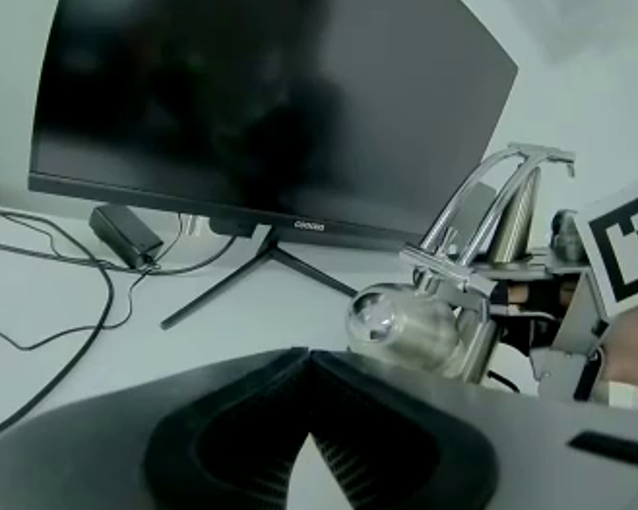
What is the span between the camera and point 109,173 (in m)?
0.220

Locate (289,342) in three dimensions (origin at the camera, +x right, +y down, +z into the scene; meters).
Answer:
(-0.031, 0.096, 0.318)

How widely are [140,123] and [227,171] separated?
94 millimetres

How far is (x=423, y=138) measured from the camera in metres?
0.368

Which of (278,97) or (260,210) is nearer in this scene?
(278,97)

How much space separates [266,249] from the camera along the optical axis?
0.429 m

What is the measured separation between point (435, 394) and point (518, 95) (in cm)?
100.9

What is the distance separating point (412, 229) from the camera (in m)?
0.468

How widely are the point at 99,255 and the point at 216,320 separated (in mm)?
171

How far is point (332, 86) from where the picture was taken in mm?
270

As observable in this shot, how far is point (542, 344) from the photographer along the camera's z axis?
0.189 m

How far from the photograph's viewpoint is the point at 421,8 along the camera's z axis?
0.843 ft

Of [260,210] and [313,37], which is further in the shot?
[260,210]

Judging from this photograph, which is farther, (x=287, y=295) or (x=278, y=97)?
(x=287, y=295)

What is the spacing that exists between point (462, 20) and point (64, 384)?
56.7 centimetres

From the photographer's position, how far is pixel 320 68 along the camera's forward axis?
25.3 cm

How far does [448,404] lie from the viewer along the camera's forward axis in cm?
7.2

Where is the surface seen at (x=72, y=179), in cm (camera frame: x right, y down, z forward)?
(-21.8, -6.0, 20.5)

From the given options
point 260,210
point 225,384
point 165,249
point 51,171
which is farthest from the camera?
point 165,249

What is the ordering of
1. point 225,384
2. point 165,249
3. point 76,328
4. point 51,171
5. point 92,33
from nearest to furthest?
point 225,384 → point 92,33 → point 51,171 → point 76,328 → point 165,249

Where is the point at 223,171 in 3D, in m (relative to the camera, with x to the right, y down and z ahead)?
(-0.094, -0.081, 0.271)

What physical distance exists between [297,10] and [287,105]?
0.300 ft

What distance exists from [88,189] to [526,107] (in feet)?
3.643
